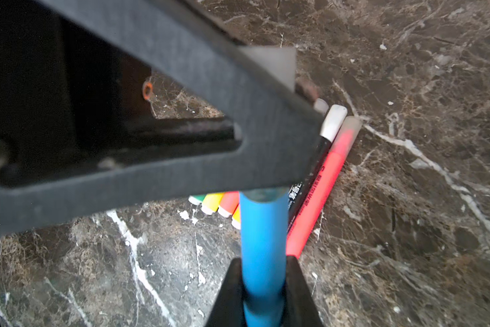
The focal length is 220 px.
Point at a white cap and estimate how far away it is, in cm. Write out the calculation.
Position in the image: (336, 114)
Edges: (324, 137), (341, 105)
Size in the image = sqrt((341 - 324)^2 + (137 - 105)^2) = 36 px
Actual size ≈ 3.1 cm
Depth = focal length * actual size / size in the image = 220 * 3.1 / 36 = 18.9 cm
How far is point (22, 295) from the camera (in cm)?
24.4
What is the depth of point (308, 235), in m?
0.183
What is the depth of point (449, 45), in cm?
20.6
